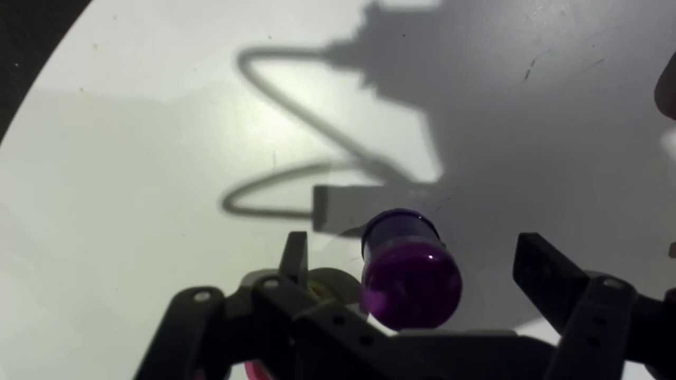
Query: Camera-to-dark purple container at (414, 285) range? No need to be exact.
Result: About 172 millimeters.
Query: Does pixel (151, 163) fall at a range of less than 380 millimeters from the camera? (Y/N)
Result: Y.
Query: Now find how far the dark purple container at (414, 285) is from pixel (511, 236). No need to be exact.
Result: About 85 millimeters.
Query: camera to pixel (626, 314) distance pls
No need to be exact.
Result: About 94 millimeters.
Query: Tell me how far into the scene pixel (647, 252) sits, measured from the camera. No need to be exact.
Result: About 222 millimeters.
